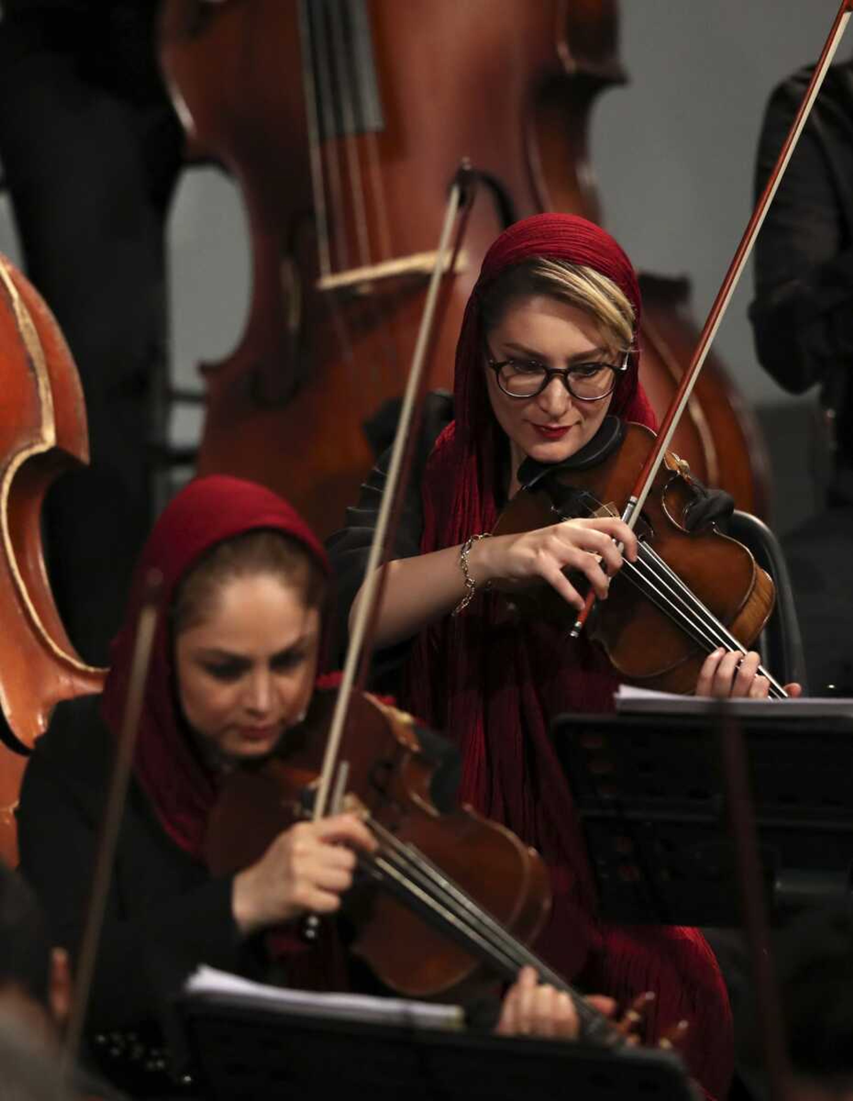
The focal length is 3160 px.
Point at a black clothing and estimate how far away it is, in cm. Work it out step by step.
Pixel: (140, 892)
Endpoints: (44, 737), (166, 1027)
Size in the image = sqrt((166 - 44)^2 + (1027 - 737)^2) = 315 px
Actual size: about 29.9 cm
Depth = focal length * actual size / size in the image = 3160 * 29.9 / 315 = 299.9 cm
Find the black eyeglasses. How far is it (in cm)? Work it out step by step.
Pixel: (569, 377)
Endpoints: (494, 376), (619, 379)
Size in the image = sqrt((619 - 494)^2 + (379 - 376)^2) = 125 px
Actual size: about 13.2 cm
Depth = focal length * actual size / size in the image = 3160 * 13.2 / 125 = 333.7 cm
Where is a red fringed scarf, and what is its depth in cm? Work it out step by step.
Pixel: (546, 684)
Endpoints: (487, 254), (718, 1093)
Size in the image = sqrt((718 - 487)^2 + (1093 - 254)^2) = 870 px
Actual size: about 93.5 cm
Depth = focal length * actual size / size in the image = 3160 * 93.5 / 870 = 339.6 cm
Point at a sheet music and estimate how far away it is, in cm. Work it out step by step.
Pixel: (327, 1002)
Endpoints: (186, 982), (463, 1022)
Size in the image = sqrt((463 - 186)^2 + (1022 - 982)^2) = 280 px
Actual size: about 24.4 cm
Depth = focal length * actual size / size in the image = 3160 * 24.4 / 280 = 275.4 cm
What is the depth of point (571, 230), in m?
3.38
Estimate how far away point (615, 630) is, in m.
3.34
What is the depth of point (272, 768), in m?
2.94
